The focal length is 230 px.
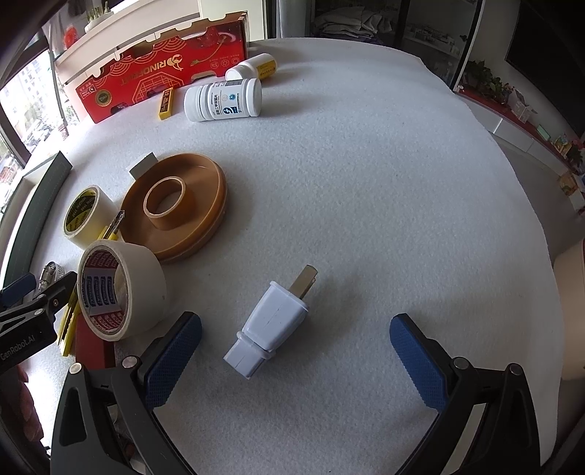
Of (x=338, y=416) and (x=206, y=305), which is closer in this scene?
(x=338, y=416)

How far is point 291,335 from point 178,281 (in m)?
0.072

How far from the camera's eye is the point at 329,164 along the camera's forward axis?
0.510ft

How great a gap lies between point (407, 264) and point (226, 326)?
10.8 cm

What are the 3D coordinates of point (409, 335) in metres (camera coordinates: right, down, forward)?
(0.051, 0.038, 0.086)

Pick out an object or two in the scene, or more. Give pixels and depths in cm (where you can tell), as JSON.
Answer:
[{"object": "white plug adapter", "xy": [268, 325], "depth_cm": 8.1}, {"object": "brown tape reel", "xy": [174, 204]}]

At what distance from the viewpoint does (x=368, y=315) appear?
11.2 centimetres

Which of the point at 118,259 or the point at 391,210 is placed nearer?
the point at 118,259

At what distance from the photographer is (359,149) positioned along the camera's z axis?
16.4 cm

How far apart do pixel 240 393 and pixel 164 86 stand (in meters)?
0.380

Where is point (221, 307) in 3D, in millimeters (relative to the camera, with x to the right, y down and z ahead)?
(-39, 31, 113)

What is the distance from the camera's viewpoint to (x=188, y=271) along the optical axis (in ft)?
0.398

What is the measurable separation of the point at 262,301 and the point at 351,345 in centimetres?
5.4

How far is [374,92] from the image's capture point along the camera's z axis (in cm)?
21.5

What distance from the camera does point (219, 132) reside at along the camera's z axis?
175 millimetres

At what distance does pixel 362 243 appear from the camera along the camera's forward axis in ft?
0.424

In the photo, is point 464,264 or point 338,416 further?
point 464,264

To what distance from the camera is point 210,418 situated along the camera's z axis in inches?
3.43
